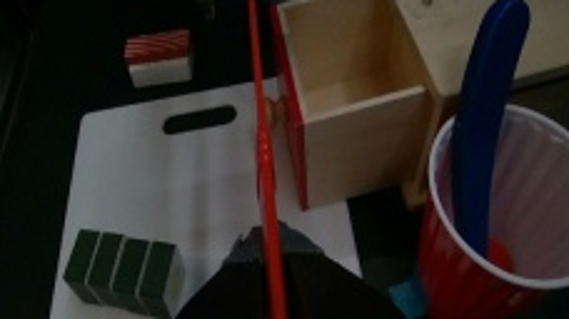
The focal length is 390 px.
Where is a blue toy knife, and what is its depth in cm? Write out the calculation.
Pixel: (487, 80)
Endpoints: (454, 118), (501, 127)
Apparent size = √((501 − 454)² + (127 − 118)²) = 48 px
Physical size ≈ 3.0 cm
Distance = focal length × physical size / apparent size = 390 × 3.0 / 48 = 24.4 cm
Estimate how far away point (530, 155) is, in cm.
26.2
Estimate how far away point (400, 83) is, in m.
0.368
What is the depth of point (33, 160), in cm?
43.2
